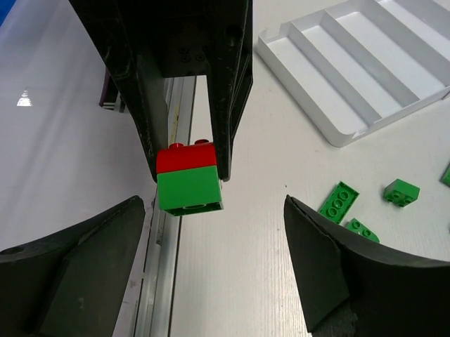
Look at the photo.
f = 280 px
Shove the green lego at pixel (342, 196) away from the green brick at pixel (186, 191): does it go right or left in this picture?
Answer:
right
Would the left arm have the shorter reach to the green lego at pixel (342, 196), if arms stood at the photo's left and right edges?
Answer:
no
If the camera's far clipping plane were pulled steadily inward, which of the green brick at pixel (186, 191) or the green lego at pixel (342, 196) would get clipped first?
Answer:
the green lego
